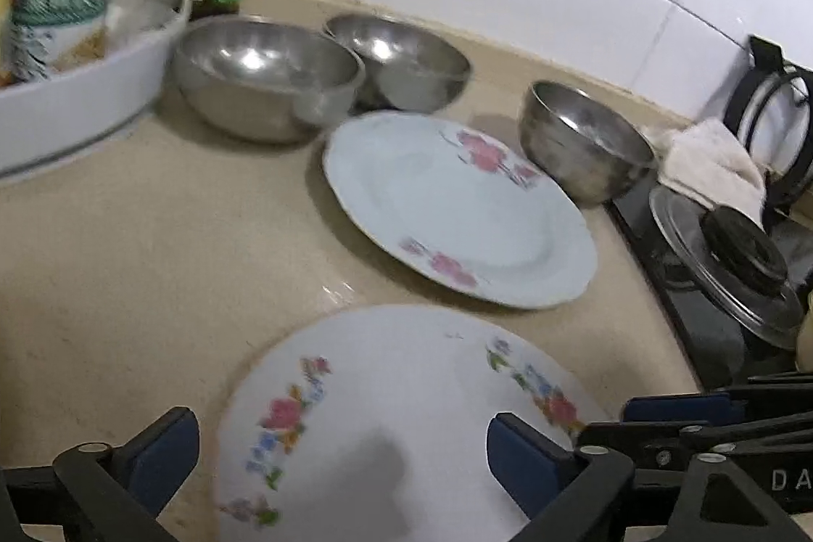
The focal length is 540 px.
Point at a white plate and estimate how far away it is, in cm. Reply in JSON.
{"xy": [438, 191], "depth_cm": 31.9}
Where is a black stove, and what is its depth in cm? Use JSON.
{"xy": [724, 352], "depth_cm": 29.6}
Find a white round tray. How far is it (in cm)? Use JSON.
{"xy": [6, 133], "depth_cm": 21.4}
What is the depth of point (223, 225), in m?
0.259
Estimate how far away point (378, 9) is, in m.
0.453
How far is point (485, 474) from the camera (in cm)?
18.3
